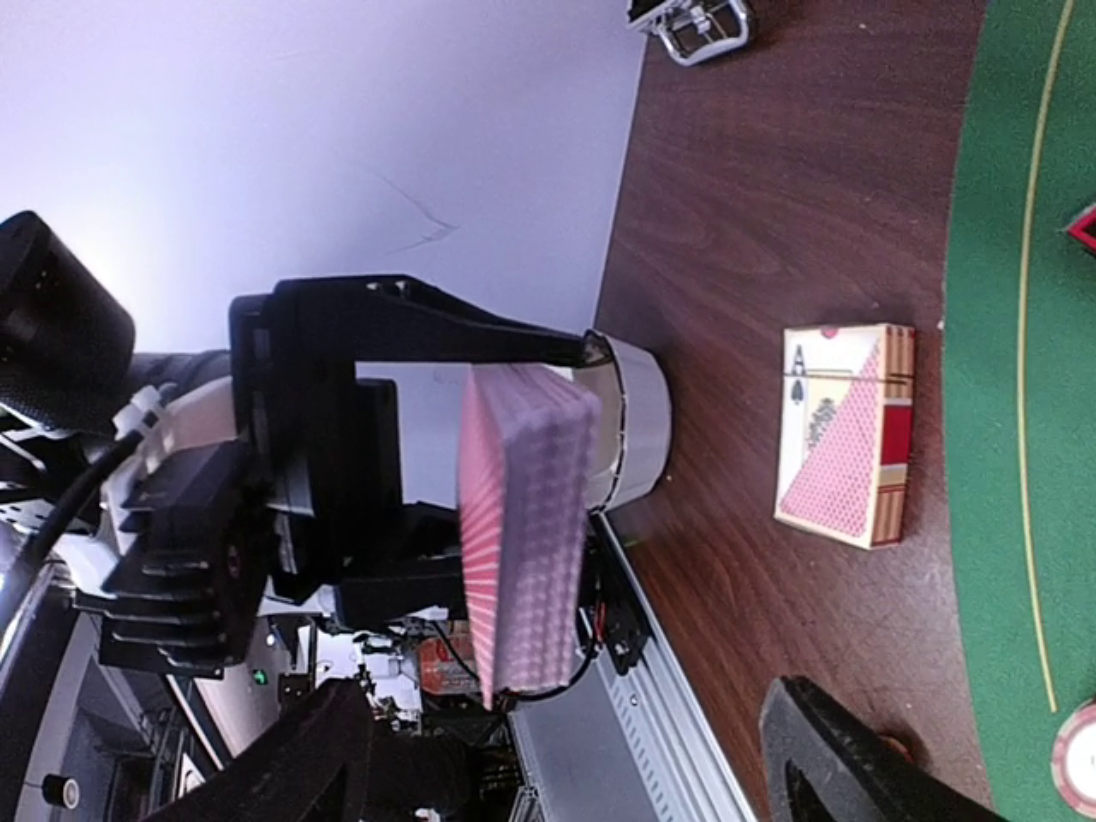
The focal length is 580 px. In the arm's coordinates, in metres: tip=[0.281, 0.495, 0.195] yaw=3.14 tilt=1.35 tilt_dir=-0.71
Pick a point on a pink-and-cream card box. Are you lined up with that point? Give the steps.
Pink-and-cream card box: at (846, 418)
Going straight down, the gripper lands at: (1052, 599)
Offset right in the picture ≈ -0.075 m
Offset up in the picture ≈ 0.081 m
Picture right, in the arm's axes = (cos(yaw), sin(yaw)) = (cos(3.14), sin(3.14)) = (-1.000, 0.002)
Picture up, in the arm's axes = (-sin(yaw), cos(yaw)) = (-0.002, -1.000)
Move = offset right × picture right + offset up × picture up = -0.075 × (-1.000, 0.002) + 0.081 × (-0.002, -1.000) = (0.075, -0.081) m
New position = tip + move = (0.281, 0.495) + (0.075, -0.081) = (0.356, 0.414) m
Length of the move = √(0.075² + (-0.081)²) = 0.110 m
Lined up (within 0.02 m)? 0.110 ≥ 0.02, so no
